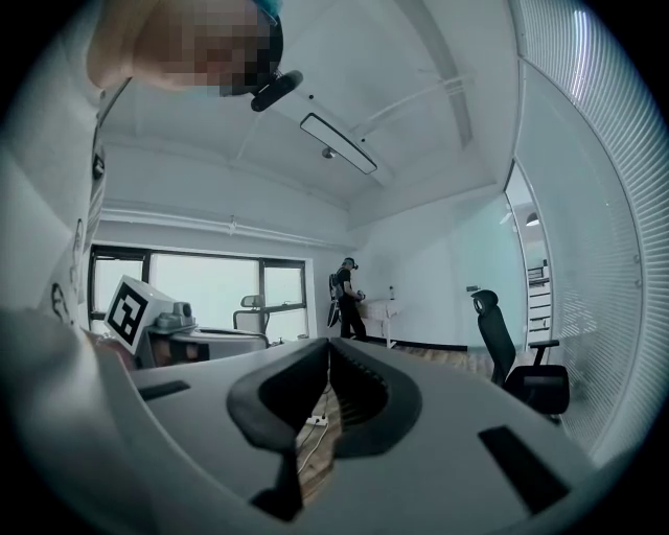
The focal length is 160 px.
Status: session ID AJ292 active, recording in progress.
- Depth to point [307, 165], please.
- 2.55m.
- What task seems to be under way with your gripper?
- Unclear; the gripper isn't holding anything
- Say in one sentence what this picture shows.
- A fisheye view past a gripper's dark jaws shows a white room with a person standing at a table in the background and someone else close to the camera.
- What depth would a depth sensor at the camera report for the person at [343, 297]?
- 2.63m.
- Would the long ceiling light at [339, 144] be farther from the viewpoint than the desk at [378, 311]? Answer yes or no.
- No.
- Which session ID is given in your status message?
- AJ292
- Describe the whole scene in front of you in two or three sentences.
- Your dark gripper jaws are in the foreground of a bright room with white walls, windows on the left and a ribbed translucent panel on the right. A person in dark clothes and a cap, with a pack on their back, stands by a white table near the far wall, and a black office chair is on the right. Someone with a blurred face leans in at the top left, near a cube with a black and white marker on it.
